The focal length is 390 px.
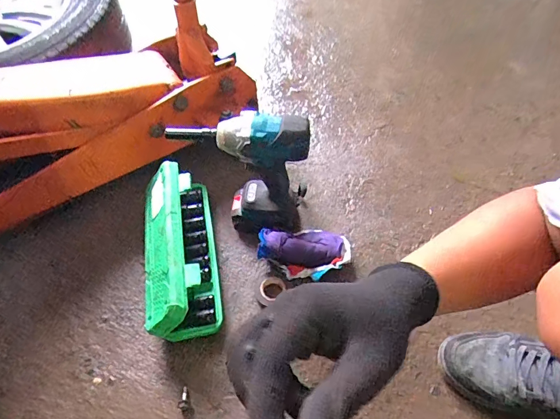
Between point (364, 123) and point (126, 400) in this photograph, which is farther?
point (364, 123)

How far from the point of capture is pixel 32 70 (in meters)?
0.669

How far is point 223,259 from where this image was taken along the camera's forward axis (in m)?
0.675

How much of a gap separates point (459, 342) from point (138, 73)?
0.712m

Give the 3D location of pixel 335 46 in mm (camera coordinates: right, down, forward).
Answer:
(147, -431, 1029)

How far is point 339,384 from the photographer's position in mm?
218

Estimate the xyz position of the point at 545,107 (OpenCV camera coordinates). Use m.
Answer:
(0.565, -0.217, 0.829)

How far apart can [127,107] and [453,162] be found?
62.0 centimetres

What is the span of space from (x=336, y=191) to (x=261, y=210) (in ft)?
0.562

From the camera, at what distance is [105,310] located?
24.98 inches

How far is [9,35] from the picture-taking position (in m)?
0.812

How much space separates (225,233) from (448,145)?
49.2 cm

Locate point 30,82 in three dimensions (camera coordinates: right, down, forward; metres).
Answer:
(-0.431, -0.220, 0.673)

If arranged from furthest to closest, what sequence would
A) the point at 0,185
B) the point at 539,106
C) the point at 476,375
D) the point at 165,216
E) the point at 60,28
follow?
1. the point at 539,106
2. the point at 60,28
3. the point at 0,185
4. the point at 165,216
5. the point at 476,375

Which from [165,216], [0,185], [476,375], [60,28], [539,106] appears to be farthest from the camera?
[539,106]

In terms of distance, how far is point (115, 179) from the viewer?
758 mm

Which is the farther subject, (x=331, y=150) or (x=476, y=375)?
(x=331, y=150)

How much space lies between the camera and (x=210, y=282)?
0.628m

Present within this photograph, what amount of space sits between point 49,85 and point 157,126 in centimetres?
19.8

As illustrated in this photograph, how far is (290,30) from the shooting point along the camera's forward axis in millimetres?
1061

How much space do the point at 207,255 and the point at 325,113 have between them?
42.7 centimetres

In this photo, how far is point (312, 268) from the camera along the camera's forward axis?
635mm

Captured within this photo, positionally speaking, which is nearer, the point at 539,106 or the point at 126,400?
the point at 126,400
